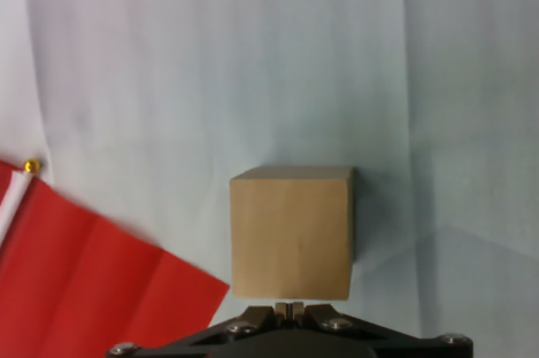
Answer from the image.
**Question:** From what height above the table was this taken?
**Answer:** 30.2 cm

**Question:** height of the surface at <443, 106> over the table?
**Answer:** 0.0 cm

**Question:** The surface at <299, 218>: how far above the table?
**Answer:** 5.6 cm

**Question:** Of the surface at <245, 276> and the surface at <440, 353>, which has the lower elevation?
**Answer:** the surface at <245, 276>

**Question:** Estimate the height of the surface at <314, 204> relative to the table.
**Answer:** 5.6 cm

